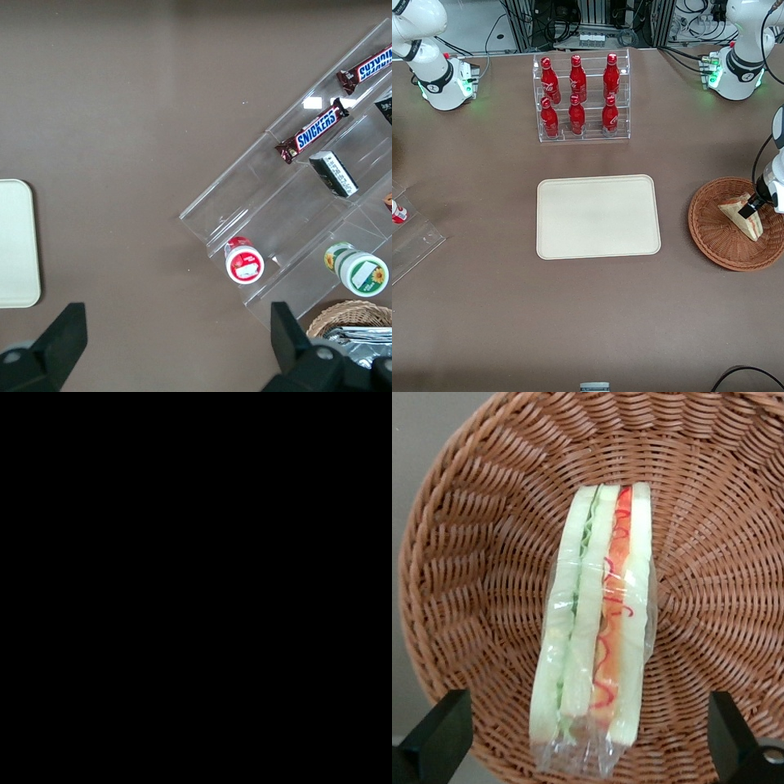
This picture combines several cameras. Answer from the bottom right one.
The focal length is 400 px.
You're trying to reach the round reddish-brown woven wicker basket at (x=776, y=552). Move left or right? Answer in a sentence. With respect to the fingers, the round reddish-brown woven wicker basket at (x=776, y=552) is located on the right.
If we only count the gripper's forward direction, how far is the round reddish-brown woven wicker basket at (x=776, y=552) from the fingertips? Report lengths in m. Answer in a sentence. Counting only the direction the gripper points, the round reddish-brown woven wicker basket at (x=776, y=552) is ahead of the jaw tips by 0.115m.
